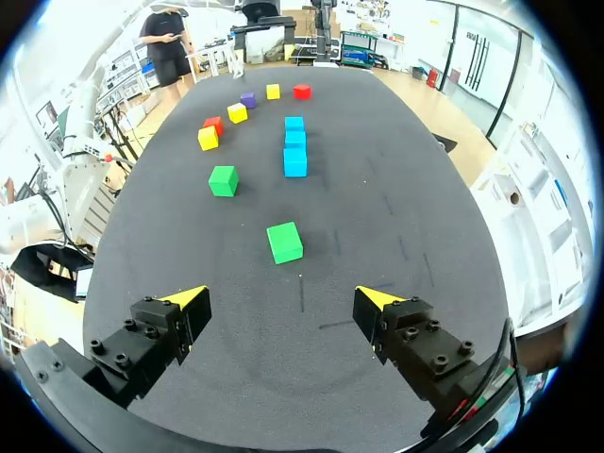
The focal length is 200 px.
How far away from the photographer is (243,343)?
0.168m

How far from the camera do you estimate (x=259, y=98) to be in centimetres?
43.0

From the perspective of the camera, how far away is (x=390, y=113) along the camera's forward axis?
389 mm

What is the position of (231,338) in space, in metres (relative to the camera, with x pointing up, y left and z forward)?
(-0.121, 0.058, 0.171)

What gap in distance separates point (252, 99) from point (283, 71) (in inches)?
12.27

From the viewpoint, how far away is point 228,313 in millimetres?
185

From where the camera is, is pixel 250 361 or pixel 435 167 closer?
pixel 250 361

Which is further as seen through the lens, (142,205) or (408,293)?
(142,205)

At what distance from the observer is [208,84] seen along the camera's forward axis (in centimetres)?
54.1

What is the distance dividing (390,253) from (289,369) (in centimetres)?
17.1

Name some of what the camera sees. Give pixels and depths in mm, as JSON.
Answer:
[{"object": "green cube", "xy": [284, 242], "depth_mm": 194}]

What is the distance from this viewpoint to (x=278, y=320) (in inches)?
7.15

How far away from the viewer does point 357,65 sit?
291.7 centimetres

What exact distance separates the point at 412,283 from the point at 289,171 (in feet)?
0.709

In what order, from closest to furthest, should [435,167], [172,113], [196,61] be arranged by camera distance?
1. [435,167]
2. [172,113]
3. [196,61]

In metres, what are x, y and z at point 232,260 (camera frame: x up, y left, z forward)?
(-0.047, 0.064, 0.217)

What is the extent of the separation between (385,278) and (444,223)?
14.0 cm

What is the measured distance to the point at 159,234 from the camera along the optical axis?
23.7 cm
